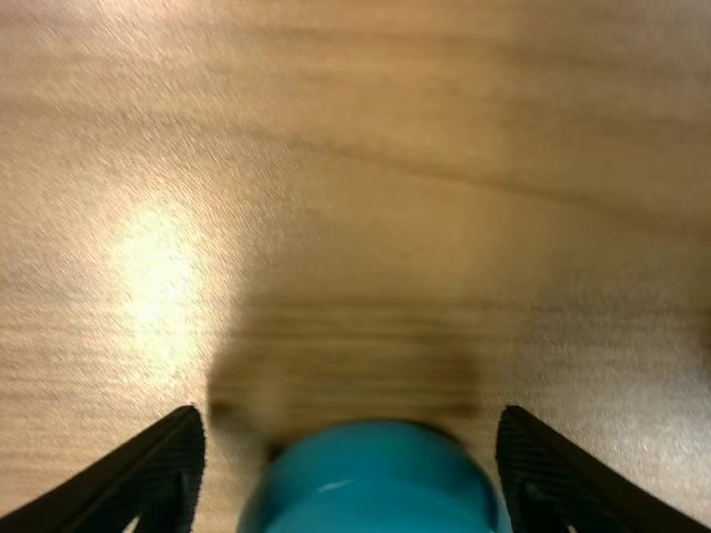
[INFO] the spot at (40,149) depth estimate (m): 0.088
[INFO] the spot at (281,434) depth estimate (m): 0.103
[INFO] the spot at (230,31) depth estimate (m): 0.083
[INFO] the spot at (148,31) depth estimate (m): 0.083
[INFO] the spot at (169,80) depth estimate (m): 0.085
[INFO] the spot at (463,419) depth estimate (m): 0.102
